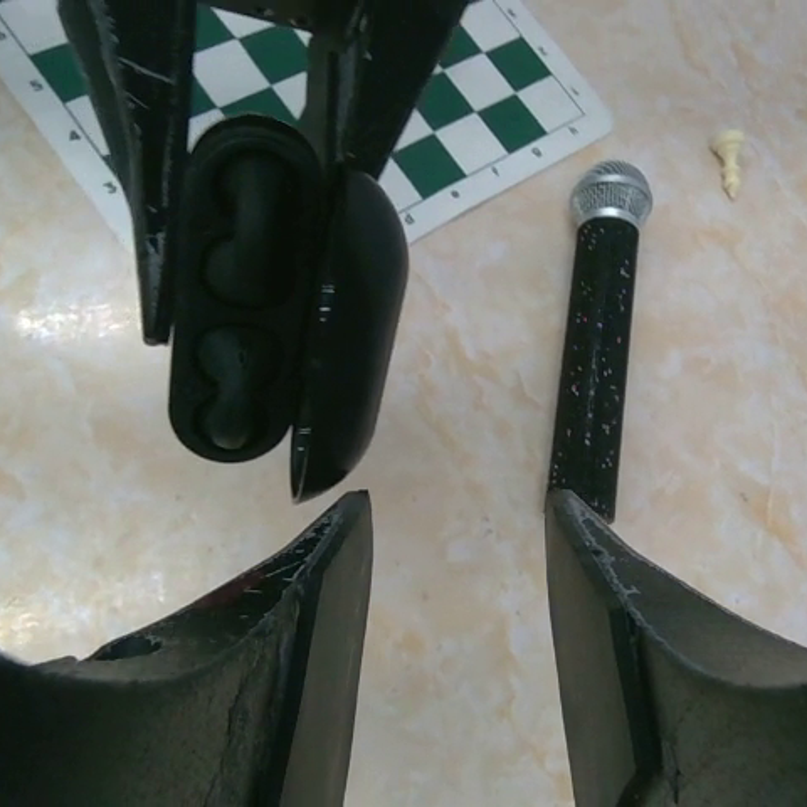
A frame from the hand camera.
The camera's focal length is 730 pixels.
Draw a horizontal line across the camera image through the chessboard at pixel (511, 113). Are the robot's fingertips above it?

no

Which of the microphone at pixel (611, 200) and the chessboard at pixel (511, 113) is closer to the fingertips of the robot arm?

the microphone

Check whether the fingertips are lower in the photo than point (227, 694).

no

